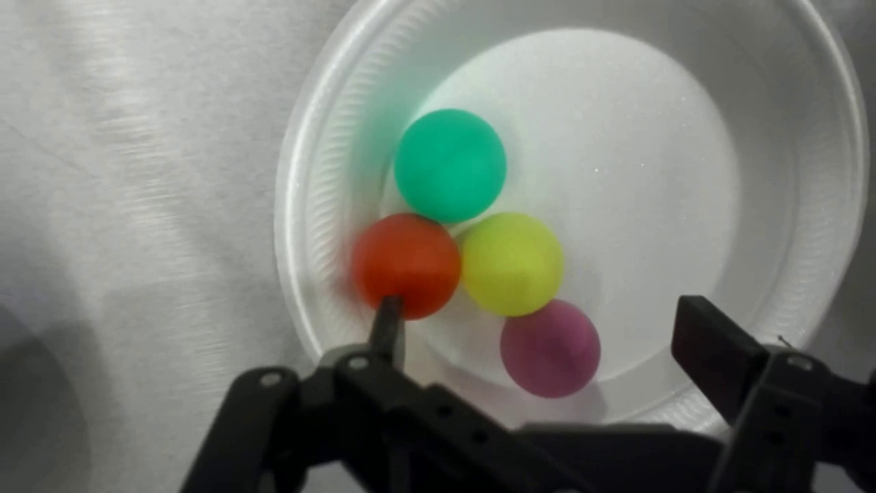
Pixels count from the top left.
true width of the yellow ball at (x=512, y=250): 3.6 centimetres
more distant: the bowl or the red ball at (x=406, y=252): the bowl
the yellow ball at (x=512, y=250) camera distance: 17.3 centimetres
